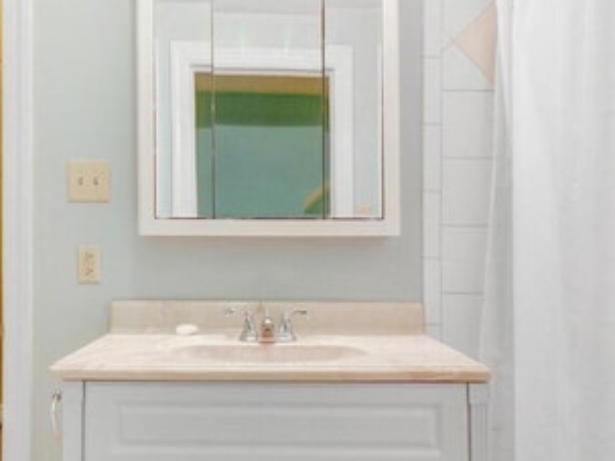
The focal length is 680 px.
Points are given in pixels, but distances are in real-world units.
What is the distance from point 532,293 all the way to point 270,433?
773mm

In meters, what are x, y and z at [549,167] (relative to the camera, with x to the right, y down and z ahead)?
(0.58, -0.15, 1.72)

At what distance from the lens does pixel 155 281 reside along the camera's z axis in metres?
1.99

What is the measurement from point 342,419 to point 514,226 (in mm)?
791

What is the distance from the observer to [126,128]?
2.00 m

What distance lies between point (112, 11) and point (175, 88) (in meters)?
0.31

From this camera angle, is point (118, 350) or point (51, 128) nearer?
point (118, 350)

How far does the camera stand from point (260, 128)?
1968 millimetres

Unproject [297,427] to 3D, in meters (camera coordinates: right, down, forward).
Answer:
(-0.02, 0.42, 1.42)

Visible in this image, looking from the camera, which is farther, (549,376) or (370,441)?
(549,376)

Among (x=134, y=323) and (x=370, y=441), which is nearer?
(x=370, y=441)

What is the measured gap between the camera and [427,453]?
4.66 feet

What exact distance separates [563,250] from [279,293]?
79cm

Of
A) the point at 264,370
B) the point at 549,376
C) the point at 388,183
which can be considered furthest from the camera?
the point at 388,183

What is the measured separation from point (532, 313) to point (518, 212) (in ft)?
0.91

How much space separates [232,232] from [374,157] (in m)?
0.46

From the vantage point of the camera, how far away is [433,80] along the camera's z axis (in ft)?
6.77

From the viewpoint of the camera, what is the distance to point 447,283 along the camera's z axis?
2.05 meters

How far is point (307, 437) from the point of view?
1.42m

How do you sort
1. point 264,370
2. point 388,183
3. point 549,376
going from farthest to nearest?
point 388,183, point 549,376, point 264,370

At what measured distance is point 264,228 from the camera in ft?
6.43

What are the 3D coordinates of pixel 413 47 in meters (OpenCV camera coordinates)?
(0.30, -0.53, 2.06)

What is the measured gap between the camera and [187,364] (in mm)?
1429
